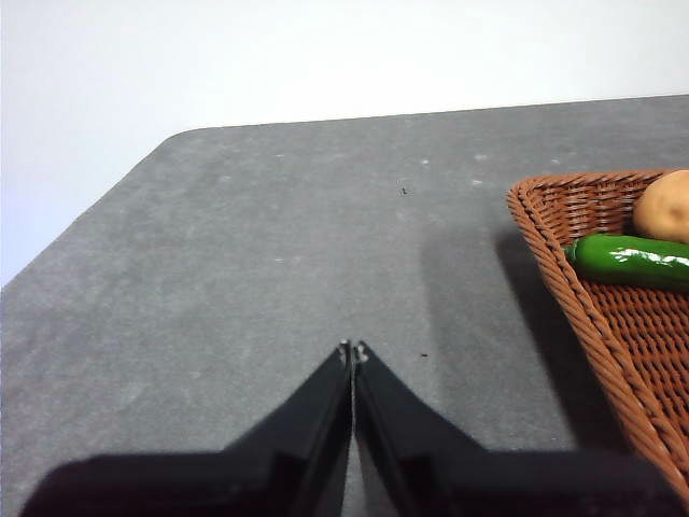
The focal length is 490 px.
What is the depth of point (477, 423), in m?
0.257
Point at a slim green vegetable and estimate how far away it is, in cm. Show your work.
Location: (608, 259)
Opposite edges: (624, 284), (630, 235)
Span in the image = √((630 - 624)² + (284 - 235)²) = 49 px
True span ≈ 3.2 cm
Depth = focal length · true span / span in the image = 490 · 3.2 / 49 = 32.0 cm
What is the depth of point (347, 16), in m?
0.664
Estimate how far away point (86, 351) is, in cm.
32.8
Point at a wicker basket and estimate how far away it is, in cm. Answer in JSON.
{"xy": [632, 329], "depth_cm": 29.3}
